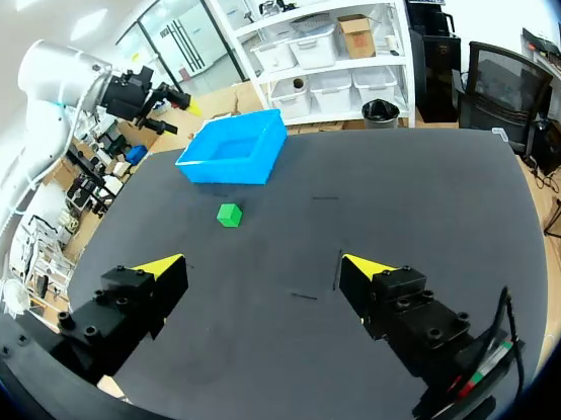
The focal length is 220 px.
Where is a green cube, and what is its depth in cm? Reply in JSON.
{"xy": [229, 213], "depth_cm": 36.0}
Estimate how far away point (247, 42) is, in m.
3.136
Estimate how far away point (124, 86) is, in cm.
27.6
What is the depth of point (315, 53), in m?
1.121
